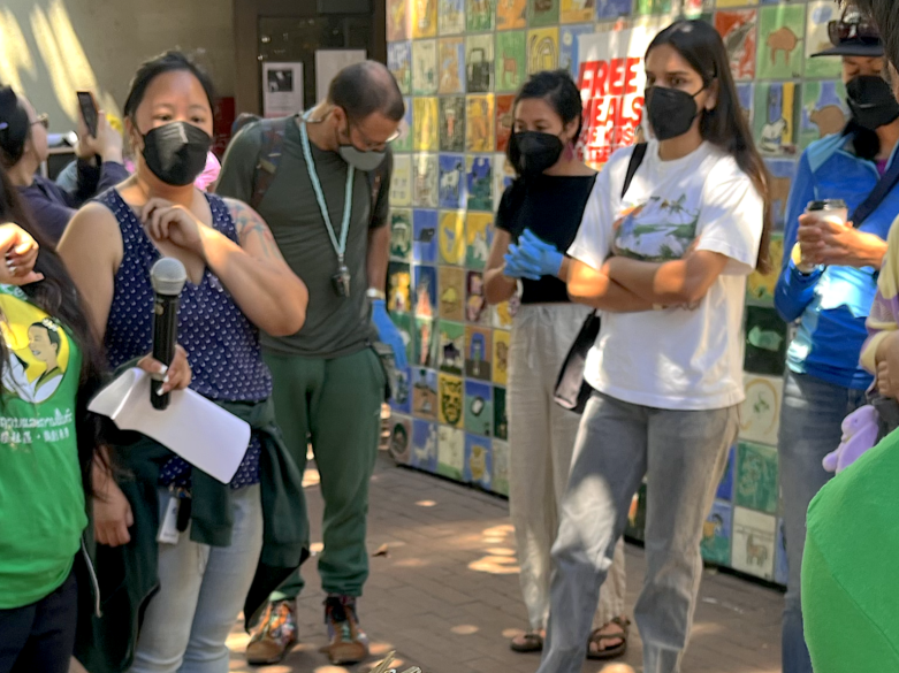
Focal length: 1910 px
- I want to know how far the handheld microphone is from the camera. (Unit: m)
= 3.45
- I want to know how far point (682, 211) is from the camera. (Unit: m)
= 4.31
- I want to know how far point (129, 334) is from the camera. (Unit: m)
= 3.60
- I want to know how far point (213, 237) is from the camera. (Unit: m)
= 3.76
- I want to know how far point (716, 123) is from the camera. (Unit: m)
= 4.36
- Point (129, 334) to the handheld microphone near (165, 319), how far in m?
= 0.17
